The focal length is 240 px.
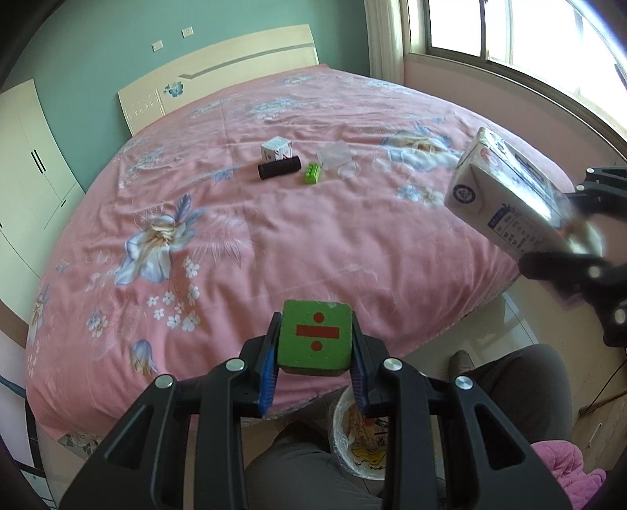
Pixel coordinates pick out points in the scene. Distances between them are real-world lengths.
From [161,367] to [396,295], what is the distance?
12.76 inches

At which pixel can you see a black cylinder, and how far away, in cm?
(279,169), 45.2 cm

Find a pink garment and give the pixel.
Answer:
(564, 467)

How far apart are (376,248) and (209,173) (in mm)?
452

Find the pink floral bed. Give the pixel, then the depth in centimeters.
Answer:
(274, 235), 34.5 centimeters

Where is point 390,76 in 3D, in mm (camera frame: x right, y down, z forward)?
(648, -1610, 1566)

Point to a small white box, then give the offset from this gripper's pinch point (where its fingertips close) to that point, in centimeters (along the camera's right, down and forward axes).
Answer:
[276,148], offset (-8.3, -27.1, 33.0)

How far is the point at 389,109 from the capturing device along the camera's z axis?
0.658 metres

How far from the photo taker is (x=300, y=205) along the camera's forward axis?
386mm

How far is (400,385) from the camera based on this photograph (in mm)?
67

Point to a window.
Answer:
(528,35)

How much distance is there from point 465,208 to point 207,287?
1.004 ft

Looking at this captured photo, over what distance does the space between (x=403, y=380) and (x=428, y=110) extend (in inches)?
34.25

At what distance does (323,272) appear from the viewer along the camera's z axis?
29.6cm

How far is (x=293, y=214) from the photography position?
0.372m

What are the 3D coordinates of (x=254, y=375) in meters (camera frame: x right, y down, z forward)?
(-0.021, 0.039, 0.074)

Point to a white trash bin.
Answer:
[352, 443]

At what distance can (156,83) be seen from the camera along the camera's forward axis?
124.8cm

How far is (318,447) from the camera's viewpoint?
1.178 ft

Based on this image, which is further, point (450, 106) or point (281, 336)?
point (450, 106)

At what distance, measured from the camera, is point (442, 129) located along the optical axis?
1.740 feet

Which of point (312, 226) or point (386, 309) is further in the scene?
point (312, 226)

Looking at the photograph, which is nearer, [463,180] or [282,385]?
[463,180]
